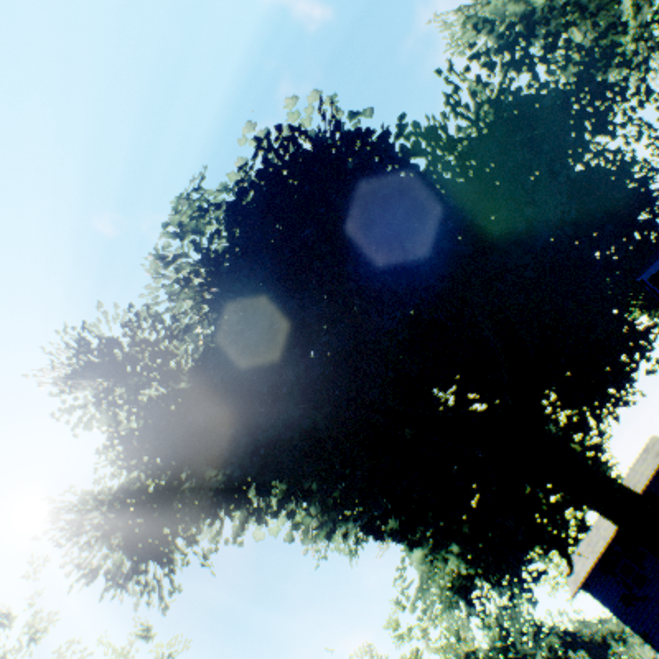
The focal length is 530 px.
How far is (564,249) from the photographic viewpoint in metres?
20.6

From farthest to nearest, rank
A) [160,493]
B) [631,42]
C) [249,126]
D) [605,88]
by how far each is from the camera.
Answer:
[631,42] > [249,126] > [605,88] > [160,493]

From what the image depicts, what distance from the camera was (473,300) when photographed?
15592 millimetres

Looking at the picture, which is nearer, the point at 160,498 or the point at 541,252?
the point at 160,498

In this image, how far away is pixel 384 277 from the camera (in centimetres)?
1687

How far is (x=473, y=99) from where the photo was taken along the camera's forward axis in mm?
20025

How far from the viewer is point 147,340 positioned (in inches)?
729

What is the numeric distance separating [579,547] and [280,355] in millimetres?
31121

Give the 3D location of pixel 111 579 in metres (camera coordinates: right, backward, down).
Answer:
(-7.13, -17.67, 8.05)

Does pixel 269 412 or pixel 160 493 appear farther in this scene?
pixel 269 412

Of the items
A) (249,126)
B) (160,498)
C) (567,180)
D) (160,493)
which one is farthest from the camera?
(249,126)

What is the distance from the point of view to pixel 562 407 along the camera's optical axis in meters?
24.0

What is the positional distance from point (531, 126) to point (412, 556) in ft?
68.5

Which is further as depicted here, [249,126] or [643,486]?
[643,486]

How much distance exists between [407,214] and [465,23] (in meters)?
30.7

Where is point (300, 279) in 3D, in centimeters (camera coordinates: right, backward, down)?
(-109, -1913, -186)

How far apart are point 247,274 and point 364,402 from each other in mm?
6717

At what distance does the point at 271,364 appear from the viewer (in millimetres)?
18968

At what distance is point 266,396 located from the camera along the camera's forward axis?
18841 millimetres

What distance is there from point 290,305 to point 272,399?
4349mm

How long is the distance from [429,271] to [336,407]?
6635 millimetres

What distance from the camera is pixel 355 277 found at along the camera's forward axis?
16.5 meters

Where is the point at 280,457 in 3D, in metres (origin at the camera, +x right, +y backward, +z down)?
(-1.73, -18.68, 4.37)
